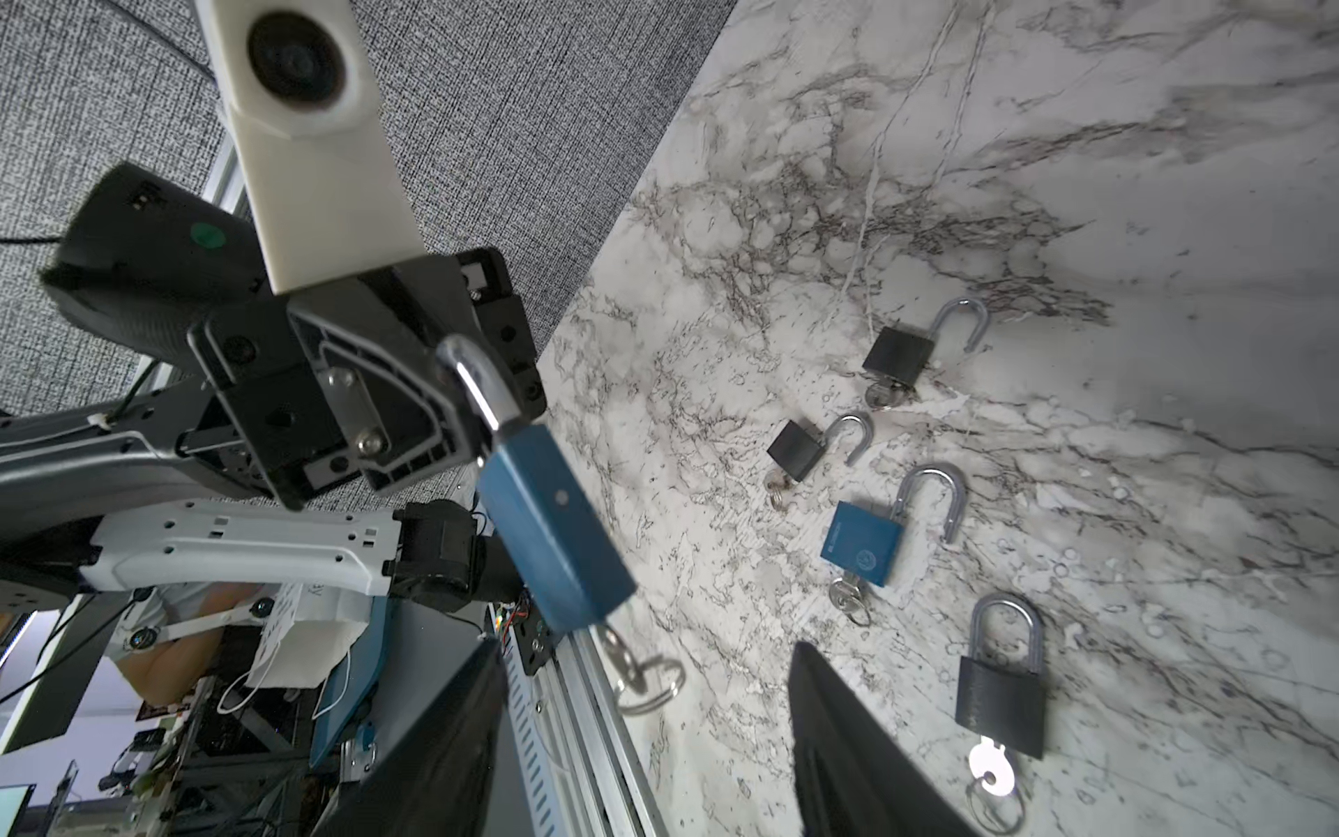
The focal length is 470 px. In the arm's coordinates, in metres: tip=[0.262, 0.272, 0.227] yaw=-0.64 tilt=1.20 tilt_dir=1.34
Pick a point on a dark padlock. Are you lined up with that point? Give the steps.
Dark padlock: pixel (1001, 699)
Where the gripper would land if lowered vertically: (957, 689)
Gap right in the picture: about 0.017 m
Gap up in the picture: about -0.003 m
Picture right, in the arm's axes = (cos(yaw), sin(yaw)) = (cos(-0.64), sin(-0.64)) = (0.802, -0.597)
Picture up, in the arm's axes = (-sin(yaw), cos(yaw)) = (0.597, 0.802)
Move = gap right * picture right + gap up * picture up = 0.017 * (0.802, -0.597) + (-0.003) * (0.597, 0.802) = (0.012, -0.013) m
Goal = tip + move = (0.262, 0.272) + (0.012, -0.013) = (0.274, 0.259) m
Length of the move = sqrt(0.012^2 + (-0.013)^2) = 0.018 m
Lined up (within 0.02 m)? 0.018 < 0.02, so yes
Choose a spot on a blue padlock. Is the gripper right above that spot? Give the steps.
Blue padlock: pixel (862, 538)
Where the gripper would land if lowered vertically: (957, 689)
Gap right in the picture: about -0.026 m
Gap up in the picture: about 0.072 m
Picture right, in the arm's axes = (cos(yaw), sin(yaw)) = (cos(-0.64), sin(-0.64)) = (0.802, -0.597)
Picture up, in the arm's axes = (-sin(yaw), cos(yaw)) = (0.597, 0.802)
Move = gap right * picture right + gap up * picture up = -0.026 * (0.802, -0.597) + 0.072 * (0.597, 0.802) = (0.022, 0.073) m
Goal = tip + move = (0.262, 0.272) + (0.022, 0.073) = (0.284, 0.345) m
Length of the move = sqrt(0.022^2 + 0.073^2) = 0.076 m
Lined up (within 0.02 m)? 0.076 >= 0.02, so no
